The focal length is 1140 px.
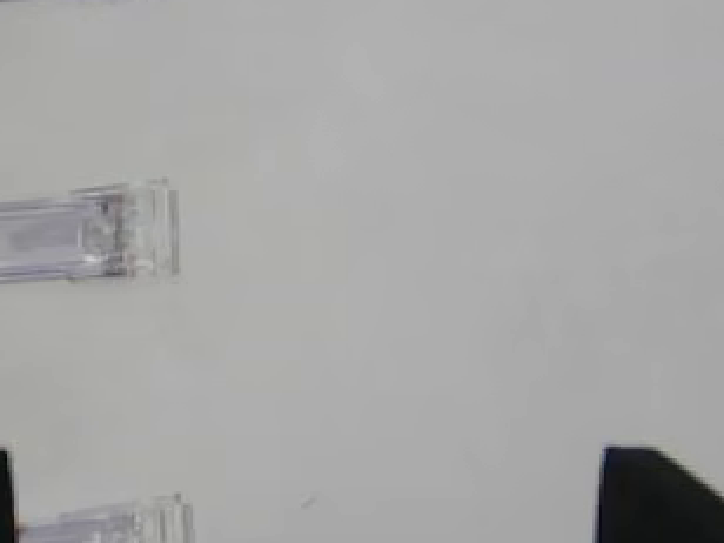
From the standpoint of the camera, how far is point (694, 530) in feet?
0.326

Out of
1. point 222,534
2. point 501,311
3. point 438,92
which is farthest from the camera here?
point 438,92

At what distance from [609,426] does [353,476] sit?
78mm

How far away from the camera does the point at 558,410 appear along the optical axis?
341 mm

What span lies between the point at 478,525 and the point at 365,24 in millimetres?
212

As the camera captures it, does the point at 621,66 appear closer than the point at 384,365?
No

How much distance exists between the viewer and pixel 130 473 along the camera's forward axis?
0.314 m

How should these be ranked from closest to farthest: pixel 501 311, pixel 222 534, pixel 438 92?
pixel 222 534
pixel 501 311
pixel 438 92

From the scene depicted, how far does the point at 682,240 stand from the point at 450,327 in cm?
9.1

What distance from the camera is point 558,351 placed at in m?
0.355

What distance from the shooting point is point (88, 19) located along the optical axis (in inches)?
17.08

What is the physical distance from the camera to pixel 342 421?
0.331 m

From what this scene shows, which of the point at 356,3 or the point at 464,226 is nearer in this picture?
the point at 464,226

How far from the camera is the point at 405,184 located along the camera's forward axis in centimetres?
39.4

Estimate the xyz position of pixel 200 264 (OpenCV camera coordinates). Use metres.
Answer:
(-0.051, -0.002, 0.363)

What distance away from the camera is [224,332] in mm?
347

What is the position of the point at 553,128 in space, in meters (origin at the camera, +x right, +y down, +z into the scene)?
(0.069, -0.052, 0.418)

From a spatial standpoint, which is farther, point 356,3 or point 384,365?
point 356,3

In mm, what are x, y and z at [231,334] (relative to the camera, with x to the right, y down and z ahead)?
(-40, 19, 347)

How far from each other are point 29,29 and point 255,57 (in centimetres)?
8.5

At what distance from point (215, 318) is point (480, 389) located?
3.29 inches

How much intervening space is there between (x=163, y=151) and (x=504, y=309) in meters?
0.129

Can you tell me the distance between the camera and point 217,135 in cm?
40.1
